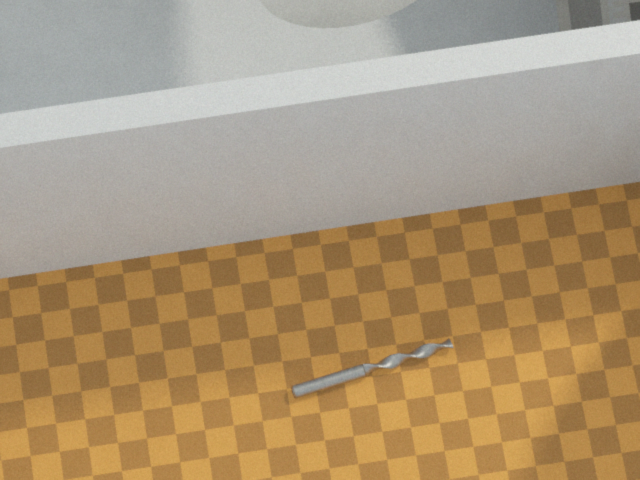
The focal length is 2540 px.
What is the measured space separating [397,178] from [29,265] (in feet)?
0.418

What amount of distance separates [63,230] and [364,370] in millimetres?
111

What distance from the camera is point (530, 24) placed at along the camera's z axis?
2.915 ft

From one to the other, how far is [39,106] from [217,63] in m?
0.063

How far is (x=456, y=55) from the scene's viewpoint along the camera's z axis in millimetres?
757

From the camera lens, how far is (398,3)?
78.0 cm

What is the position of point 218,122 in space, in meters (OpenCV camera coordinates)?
(-0.030, -0.035, 0.754)

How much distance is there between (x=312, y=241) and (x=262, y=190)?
5.2 cm

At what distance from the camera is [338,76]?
75.4 cm

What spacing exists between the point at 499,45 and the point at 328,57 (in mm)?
134

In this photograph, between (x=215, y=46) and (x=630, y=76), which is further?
(x=215, y=46)

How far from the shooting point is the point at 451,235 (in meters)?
0.866

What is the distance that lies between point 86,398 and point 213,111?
139mm

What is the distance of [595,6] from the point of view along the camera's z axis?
0.822 metres

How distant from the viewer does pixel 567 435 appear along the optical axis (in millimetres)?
844

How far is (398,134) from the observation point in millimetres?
790

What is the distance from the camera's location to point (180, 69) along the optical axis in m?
0.879

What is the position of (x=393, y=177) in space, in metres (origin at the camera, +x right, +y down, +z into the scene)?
(0.024, -0.020, 0.827)

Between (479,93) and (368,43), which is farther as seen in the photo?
(368,43)

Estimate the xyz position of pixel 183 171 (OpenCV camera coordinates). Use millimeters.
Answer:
(-42, -21, 788)
